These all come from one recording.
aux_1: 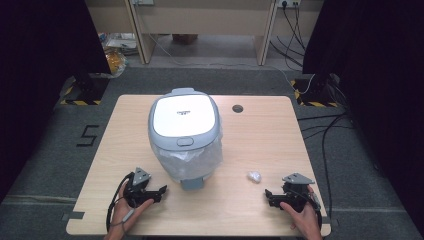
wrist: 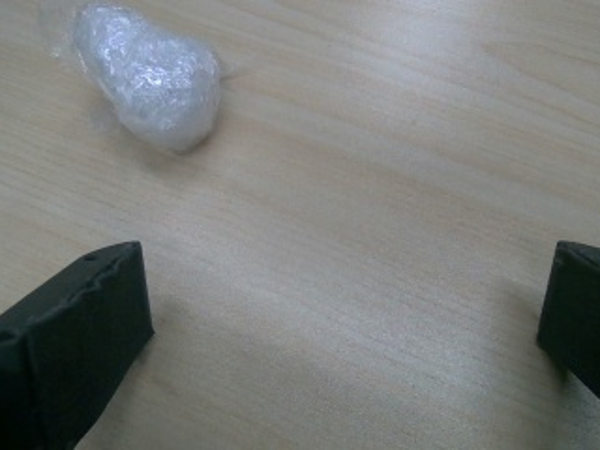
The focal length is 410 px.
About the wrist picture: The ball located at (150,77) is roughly 1 in across.
